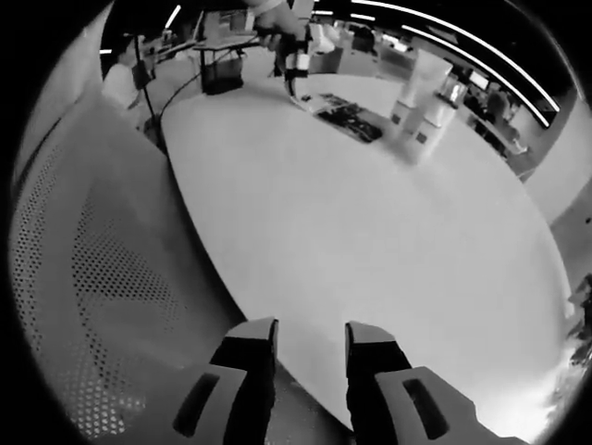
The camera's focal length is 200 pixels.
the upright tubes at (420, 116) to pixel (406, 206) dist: 6 inches.
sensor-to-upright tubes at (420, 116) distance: 9 inches.
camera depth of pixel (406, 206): 9 inches.
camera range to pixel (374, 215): 8 inches.
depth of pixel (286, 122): 11 inches.
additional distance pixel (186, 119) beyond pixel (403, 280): 4 inches.
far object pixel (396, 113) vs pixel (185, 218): Pixel (396, 113).
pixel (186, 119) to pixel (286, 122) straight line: 8 inches.
